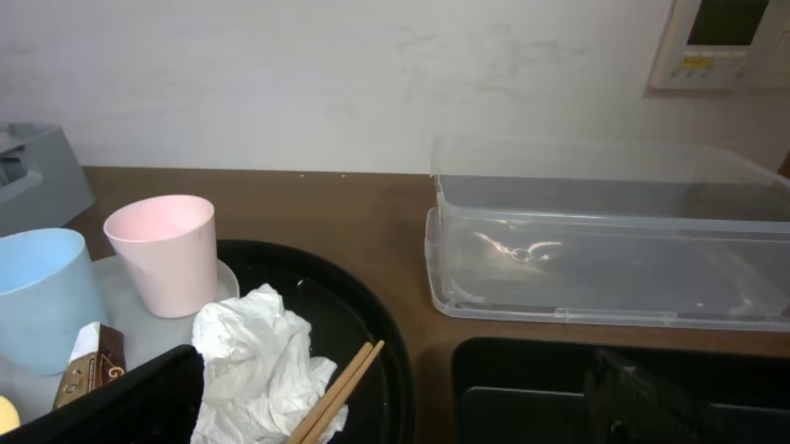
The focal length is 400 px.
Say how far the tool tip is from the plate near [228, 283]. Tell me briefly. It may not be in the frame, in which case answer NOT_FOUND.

The gap from the gripper tips to the plate near [228, 283] is around 30.5 cm.

